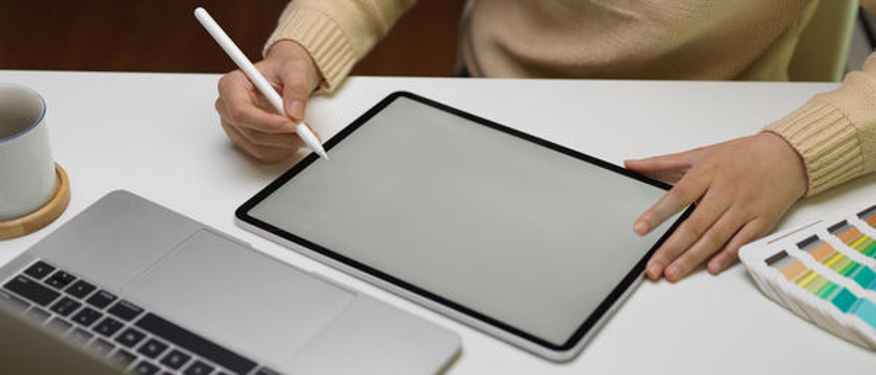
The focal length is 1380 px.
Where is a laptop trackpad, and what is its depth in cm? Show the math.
Position in the image: (237, 298)
Edge pixels: (140, 275), (333, 315)
Size in the image = √((333 - 140)² + (315 - 275)²) = 197 px
Actual size ≈ 12.8 cm
Depth = focal length · actual size / size in the image = 1380 · 12.8 / 197 = 89.7 cm
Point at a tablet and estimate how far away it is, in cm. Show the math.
Position in the image: (469, 219)
Edge pixels: (276, 180), (644, 263)
Size in the image = √((644 - 276)² + (263 - 180)²) = 377 px
Actual size ≈ 26.4 cm
Depth = focal length · actual size / size in the image = 1380 · 26.4 / 377 = 96.6 cm
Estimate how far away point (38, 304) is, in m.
0.883
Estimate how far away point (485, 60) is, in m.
1.298
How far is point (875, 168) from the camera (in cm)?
102.4
